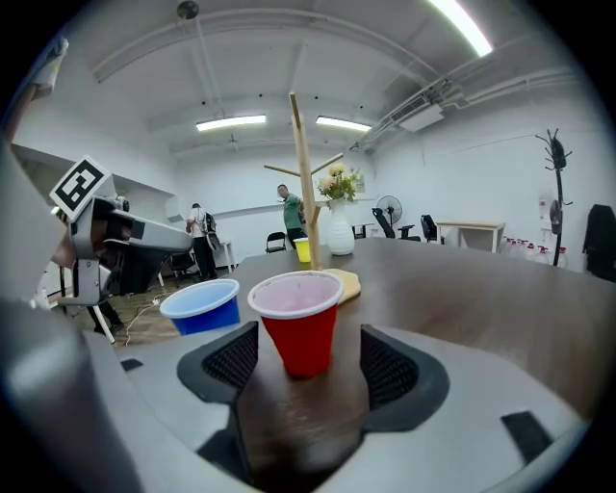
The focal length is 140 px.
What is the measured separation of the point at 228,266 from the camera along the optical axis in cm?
322.9

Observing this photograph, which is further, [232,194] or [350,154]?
[350,154]

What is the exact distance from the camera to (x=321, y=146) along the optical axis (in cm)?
351.0

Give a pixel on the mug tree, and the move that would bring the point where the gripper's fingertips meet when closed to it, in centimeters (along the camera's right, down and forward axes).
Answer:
(305, 183), offset (0.4, -16.8, 12.2)

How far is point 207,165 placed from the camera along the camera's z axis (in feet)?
9.407

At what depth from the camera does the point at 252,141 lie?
9.011 ft

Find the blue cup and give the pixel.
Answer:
(203, 304)

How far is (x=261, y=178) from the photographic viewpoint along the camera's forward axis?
3.315 meters

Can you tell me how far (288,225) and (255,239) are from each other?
139.9cm

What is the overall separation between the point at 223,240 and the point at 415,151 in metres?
5.106

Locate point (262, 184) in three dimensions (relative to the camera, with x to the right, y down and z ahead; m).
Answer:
(-1.128, -1.704, 3.355)

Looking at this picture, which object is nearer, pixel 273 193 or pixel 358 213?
pixel 273 193

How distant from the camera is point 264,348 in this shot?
142 mm

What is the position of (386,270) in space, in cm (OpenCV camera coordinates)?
(18.5, 4.1, 31.6)

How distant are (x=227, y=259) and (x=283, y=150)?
3.075 m

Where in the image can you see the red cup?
(301, 324)

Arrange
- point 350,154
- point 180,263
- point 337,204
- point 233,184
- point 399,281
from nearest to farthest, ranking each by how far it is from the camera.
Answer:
point 399,281, point 337,204, point 180,263, point 233,184, point 350,154

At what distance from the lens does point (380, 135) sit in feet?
10.429

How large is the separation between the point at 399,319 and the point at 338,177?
432 millimetres

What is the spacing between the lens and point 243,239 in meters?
3.557
